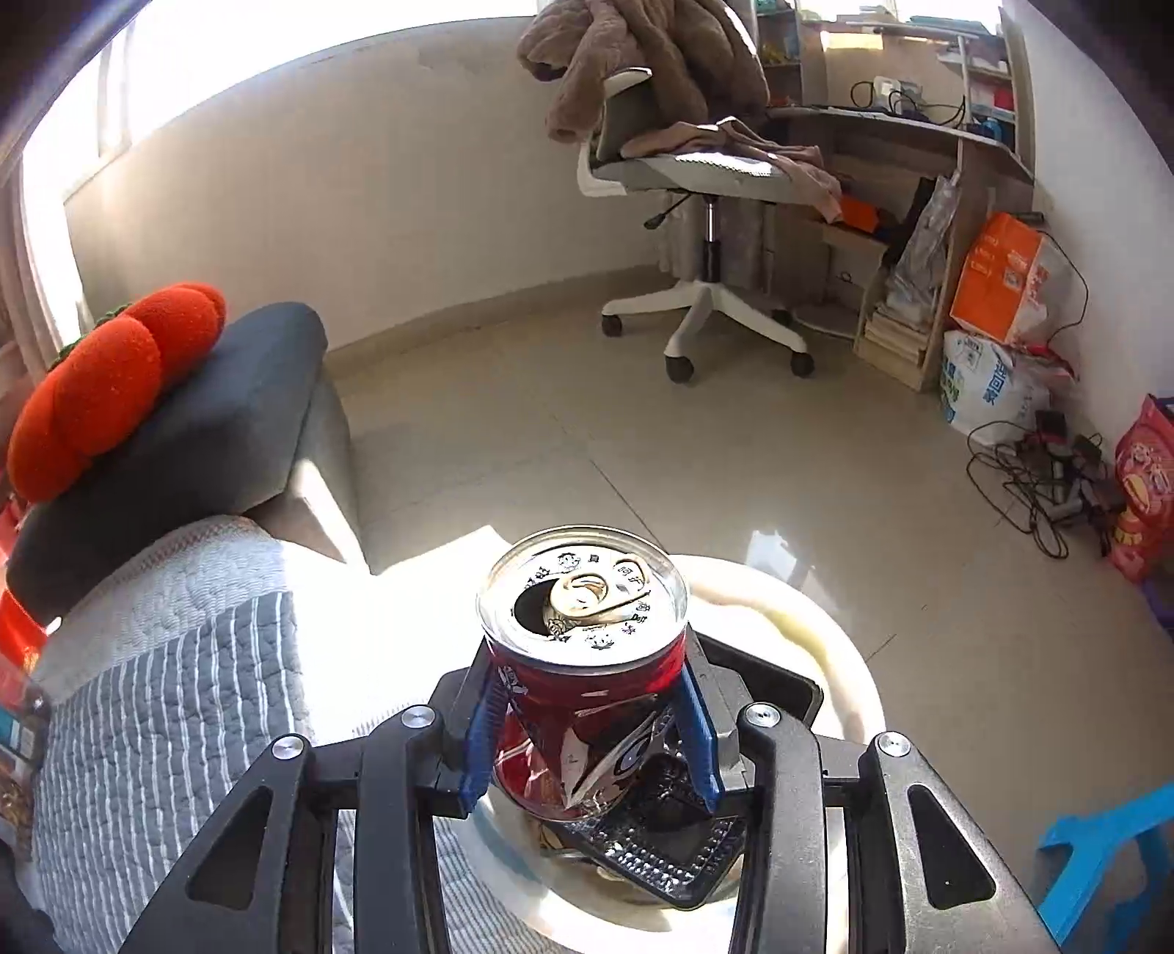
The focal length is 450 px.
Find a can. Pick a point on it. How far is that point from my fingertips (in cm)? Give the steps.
Where the fingertips would meet: pixel (593, 640), depth ≈ 12.9 cm
Can: pixel (580, 610), depth ≈ 9.4 cm
Ahead = object depth − fingertip depth = 9.4 − 12.9 = -3.5 cm
Right of the fingertips ≈ -0.3 cm
Down from the fingertips ≈ -1.7 cm
Total distance = √(ahead² + right² + down²) = √((-3.5)² + (-0.3)² + (-1.7)²) = 3.9 cm
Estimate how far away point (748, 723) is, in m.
0.075
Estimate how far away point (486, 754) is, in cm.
7.7
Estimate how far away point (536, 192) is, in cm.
112.7
